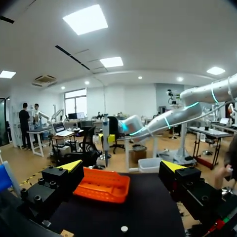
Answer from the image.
In this image, the depth of the orange bin at pixel (103, 185) is roughly 0.48 m.
As for the point at (102, 92) and the point at (156, 76), the farther away is the point at (102, 92).
Checking the point at (133, 112) against the point at (179, 77), the farther from the camera turns out to be the point at (133, 112).
Between the point at (151, 116) and the point at (175, 148), the lens is nearest to the point at (175, 148).
The image puts the point at (108, 85) at a depth of 5.26 m.
From the point at (175, 148) to the orange bin at pixel (103, 185) it is 3.01 m.
